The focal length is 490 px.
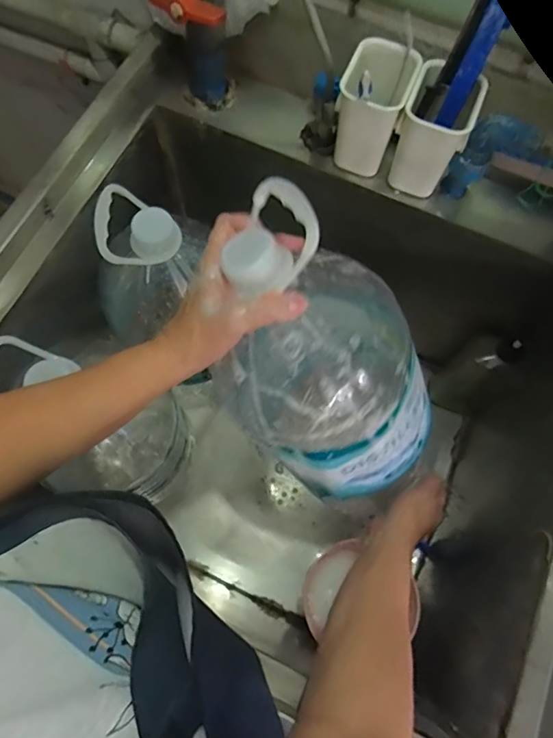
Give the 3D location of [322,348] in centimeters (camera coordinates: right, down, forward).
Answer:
(3.6, -1.6, 38.9)

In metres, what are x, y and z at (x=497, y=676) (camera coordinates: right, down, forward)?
(0.213, 0.296, 0.475)

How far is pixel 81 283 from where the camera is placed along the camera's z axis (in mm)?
656

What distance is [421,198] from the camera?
0.594 meters

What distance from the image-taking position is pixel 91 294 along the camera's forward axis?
2.262 feet

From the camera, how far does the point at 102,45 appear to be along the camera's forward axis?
30.57 inches

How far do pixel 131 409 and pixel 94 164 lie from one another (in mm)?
365

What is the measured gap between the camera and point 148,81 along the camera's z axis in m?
0.630

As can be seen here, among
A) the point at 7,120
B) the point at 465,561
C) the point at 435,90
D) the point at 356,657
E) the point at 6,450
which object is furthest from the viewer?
the point at 7,120

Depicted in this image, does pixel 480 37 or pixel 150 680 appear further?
pixel 480 37

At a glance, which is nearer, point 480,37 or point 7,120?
point 480,37

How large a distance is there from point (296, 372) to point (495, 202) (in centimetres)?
37.9

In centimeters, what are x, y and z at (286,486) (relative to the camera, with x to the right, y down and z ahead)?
(1.7, 20.5, 86.0)

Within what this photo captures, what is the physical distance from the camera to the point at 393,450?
496mm

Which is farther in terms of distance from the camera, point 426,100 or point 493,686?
point 426,100

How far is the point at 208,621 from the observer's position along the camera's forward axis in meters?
0.311

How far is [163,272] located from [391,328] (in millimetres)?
282

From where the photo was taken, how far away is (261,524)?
0.845 metres

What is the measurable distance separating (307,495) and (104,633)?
24.30 inches

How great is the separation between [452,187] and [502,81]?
13.6 cm

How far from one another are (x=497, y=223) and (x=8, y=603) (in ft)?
2.055

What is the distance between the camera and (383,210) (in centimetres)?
62.6

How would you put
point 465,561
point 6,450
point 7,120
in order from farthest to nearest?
point 7,120 > point 465,561 > point 6,450
